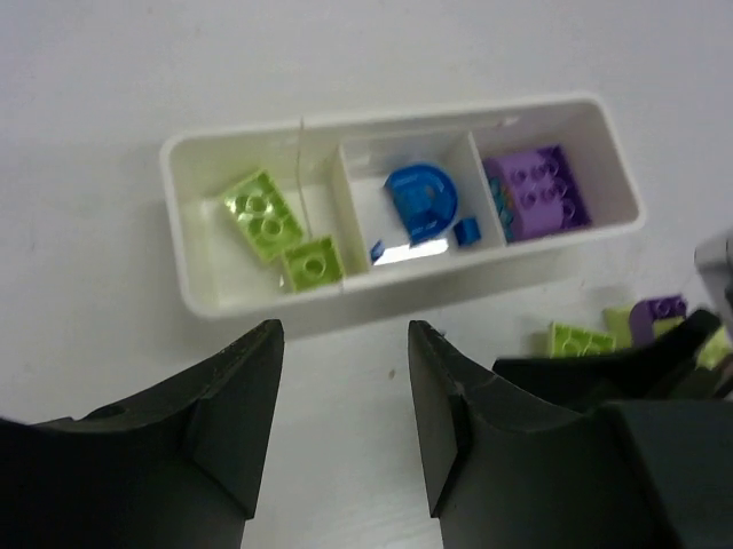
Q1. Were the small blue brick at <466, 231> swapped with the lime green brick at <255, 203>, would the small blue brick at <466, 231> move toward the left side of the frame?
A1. yes

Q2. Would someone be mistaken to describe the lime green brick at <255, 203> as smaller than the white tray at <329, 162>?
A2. no

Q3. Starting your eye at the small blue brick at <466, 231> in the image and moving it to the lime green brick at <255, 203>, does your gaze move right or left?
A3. left

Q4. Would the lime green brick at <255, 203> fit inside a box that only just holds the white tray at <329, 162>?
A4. yes

